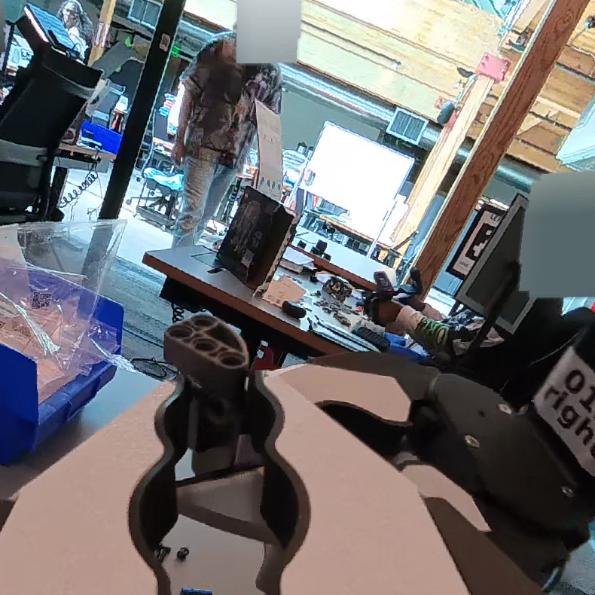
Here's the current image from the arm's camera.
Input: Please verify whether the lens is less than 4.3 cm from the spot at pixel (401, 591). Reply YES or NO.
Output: NO.
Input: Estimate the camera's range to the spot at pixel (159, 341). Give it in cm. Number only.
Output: 319.8
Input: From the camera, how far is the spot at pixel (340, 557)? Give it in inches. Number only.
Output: 3.1
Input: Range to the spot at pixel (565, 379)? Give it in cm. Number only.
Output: 23.5
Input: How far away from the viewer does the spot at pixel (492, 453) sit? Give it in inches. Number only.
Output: 8.4
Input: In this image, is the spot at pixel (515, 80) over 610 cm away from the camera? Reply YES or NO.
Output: NO.
